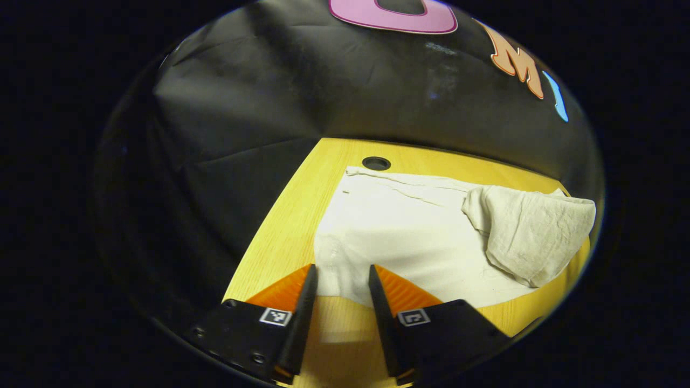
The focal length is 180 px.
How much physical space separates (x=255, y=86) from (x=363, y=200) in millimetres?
391

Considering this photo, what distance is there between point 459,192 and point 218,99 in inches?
23.08

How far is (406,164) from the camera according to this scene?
0.322 metres

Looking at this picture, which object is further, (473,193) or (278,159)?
(278,159)

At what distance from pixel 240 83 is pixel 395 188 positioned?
44.7 cm

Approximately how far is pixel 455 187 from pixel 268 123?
43.7 cm

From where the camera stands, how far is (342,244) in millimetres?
172

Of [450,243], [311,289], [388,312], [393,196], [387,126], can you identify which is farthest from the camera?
[387,126]

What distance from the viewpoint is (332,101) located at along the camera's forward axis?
1.133 feet

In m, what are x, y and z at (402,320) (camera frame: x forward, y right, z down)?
(0.060, 0.028, 0.069)

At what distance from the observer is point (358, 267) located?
0.495 feet

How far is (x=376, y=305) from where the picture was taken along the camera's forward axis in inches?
3.65

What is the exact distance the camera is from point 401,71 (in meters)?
0.264

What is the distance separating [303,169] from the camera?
31.2 centimetres

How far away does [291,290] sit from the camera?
0.099 meters

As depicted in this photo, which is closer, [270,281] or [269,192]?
[270,281]

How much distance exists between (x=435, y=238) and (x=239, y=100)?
19.94 inches

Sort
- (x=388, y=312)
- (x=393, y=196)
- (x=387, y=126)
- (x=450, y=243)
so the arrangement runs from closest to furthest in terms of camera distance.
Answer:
(x=388, y=312), (x=450, y=243), (x=393, y=196), (x=387, y=126)

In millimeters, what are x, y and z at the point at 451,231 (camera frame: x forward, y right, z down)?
(178, 130, 48)

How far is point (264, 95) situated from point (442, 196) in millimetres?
445

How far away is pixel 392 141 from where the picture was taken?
419mm

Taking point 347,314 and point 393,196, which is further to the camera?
point 393,196

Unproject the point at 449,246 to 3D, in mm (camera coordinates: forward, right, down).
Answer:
(161, 117, 63)
